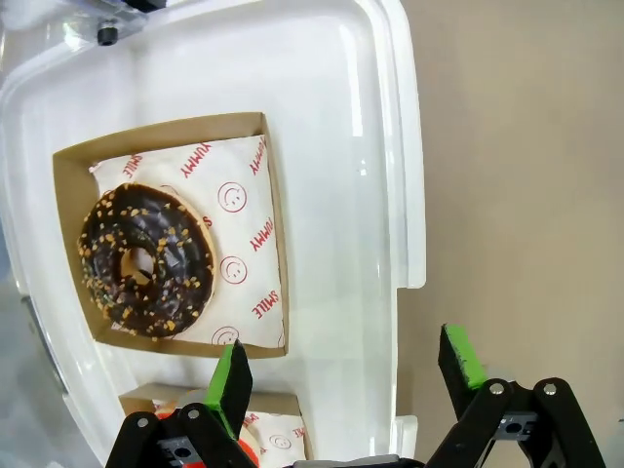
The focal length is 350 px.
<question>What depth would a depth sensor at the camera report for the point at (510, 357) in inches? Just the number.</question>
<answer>8.6</answer>
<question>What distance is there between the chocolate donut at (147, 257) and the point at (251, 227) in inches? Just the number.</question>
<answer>2.7</answer>
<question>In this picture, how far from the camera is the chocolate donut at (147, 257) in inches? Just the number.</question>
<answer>7.9</answer>
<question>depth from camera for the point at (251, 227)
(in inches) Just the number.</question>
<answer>8.1</answer>
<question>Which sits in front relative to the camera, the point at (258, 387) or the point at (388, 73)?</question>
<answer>point at (388, 73)</answer>
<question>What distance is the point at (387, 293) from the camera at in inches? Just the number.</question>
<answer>7.7</answer>
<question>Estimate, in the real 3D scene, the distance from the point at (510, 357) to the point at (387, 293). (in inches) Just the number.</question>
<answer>4.6</answer>
